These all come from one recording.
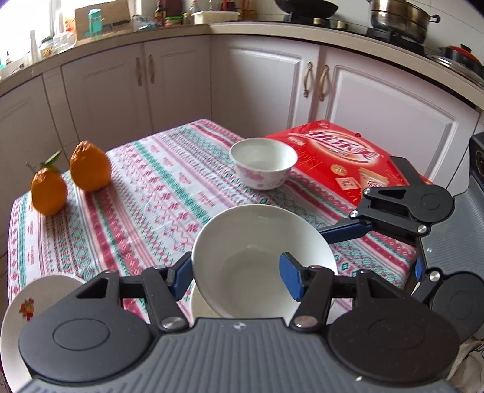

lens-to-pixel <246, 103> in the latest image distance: 102.3 cm
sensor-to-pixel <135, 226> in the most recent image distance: 30.6 cm
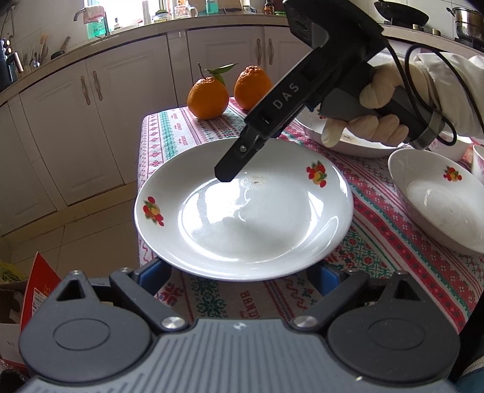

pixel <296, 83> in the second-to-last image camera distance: 75.9 cm
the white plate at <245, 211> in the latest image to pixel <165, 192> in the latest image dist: 7.2 cm
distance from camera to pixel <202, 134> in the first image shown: 52.0 cm
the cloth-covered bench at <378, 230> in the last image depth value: 17.5 cm
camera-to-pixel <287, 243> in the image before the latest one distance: 18.7 cm
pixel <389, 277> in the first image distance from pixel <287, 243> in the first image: 18.9 cm
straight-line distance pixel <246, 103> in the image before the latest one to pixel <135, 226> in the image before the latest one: 90.4 cm
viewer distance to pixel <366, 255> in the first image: 28.0 cm
